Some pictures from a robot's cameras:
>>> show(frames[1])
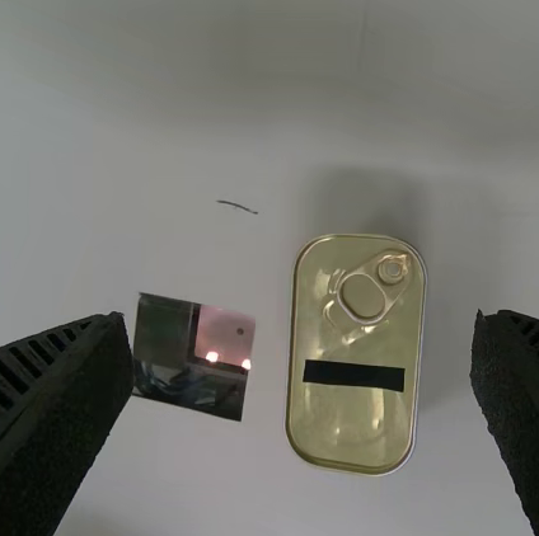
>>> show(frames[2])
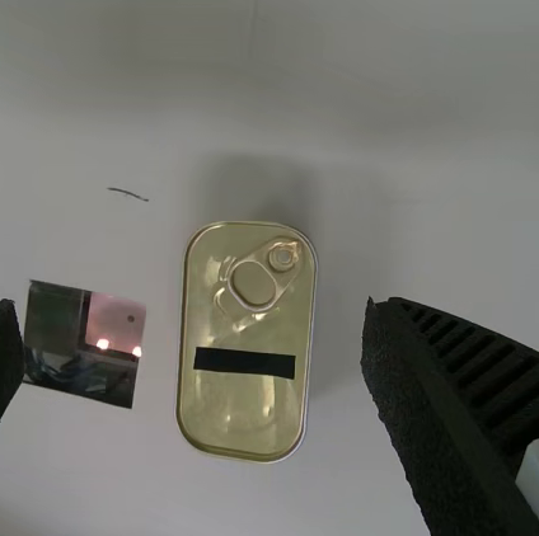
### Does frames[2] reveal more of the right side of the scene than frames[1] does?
yes

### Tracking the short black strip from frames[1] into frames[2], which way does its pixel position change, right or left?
left

